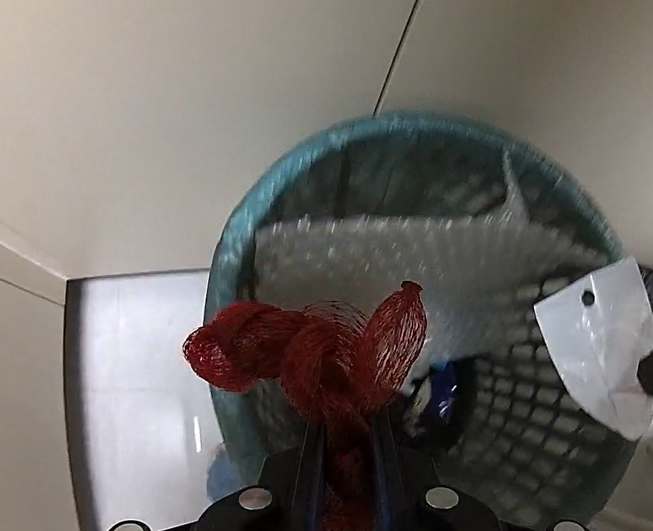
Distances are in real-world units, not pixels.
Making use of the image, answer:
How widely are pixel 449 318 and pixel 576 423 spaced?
13.4 cm

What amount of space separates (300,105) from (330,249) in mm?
123

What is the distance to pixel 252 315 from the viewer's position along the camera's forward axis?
0.344 ft

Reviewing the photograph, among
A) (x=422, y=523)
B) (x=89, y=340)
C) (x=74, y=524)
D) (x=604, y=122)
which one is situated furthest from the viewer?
(x=89, y=340)

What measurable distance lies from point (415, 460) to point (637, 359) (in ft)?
0.395

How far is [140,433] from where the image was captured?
0.634 metres

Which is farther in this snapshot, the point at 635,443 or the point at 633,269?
the point at 635,443

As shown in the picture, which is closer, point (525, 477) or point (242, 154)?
point (525, 477)

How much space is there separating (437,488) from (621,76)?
283mm

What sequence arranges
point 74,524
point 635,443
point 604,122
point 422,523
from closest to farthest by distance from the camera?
point 422,523 → point 635,443 → point 604,122 → point 74,524

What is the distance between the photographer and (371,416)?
106 millimetres

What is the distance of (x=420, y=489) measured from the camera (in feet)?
0.240

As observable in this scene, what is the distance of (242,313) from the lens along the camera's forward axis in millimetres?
103

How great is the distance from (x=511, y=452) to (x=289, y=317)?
263 mm

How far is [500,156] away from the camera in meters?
0.261

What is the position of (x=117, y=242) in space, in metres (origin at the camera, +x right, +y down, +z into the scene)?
(-0.262, -0.035, 0.475)

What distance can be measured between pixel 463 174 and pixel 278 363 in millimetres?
229

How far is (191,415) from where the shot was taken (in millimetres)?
655

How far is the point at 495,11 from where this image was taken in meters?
0.179

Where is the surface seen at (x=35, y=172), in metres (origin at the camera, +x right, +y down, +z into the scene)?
(-0.250, -0.090, 0.288)

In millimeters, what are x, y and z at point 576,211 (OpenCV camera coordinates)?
(175, -44, 255)

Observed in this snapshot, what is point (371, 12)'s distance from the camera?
0.189 metres

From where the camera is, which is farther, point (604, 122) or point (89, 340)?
point (89, 340)
